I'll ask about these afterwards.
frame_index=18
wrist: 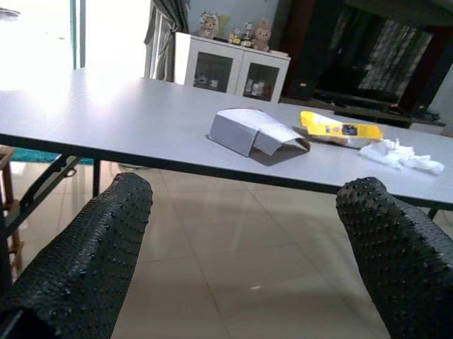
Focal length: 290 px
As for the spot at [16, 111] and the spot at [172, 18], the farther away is the spot at [172, 18].
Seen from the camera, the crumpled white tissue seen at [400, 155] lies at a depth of sixty-four centimetres.
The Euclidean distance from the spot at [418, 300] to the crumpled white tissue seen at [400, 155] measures sixty-eight centimetres.
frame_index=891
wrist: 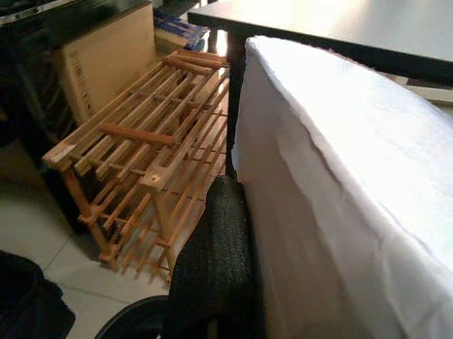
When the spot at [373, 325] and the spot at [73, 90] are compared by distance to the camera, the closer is the spot at [373, 325].
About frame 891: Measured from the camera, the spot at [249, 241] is seven centimetres away.
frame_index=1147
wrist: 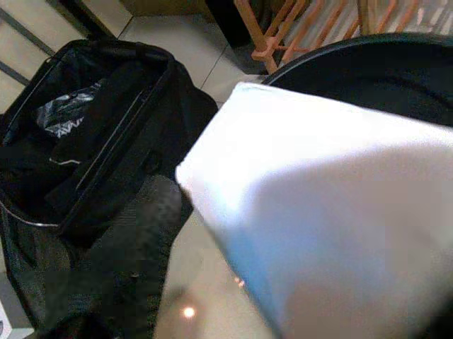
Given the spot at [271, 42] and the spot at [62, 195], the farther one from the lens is the spot at [271, 42].
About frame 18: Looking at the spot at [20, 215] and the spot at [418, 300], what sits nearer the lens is the spot at [418, 300].
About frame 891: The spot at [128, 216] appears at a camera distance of seventy-four centimetres.
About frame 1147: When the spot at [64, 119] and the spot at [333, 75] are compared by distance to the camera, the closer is the spot at [333, 75].
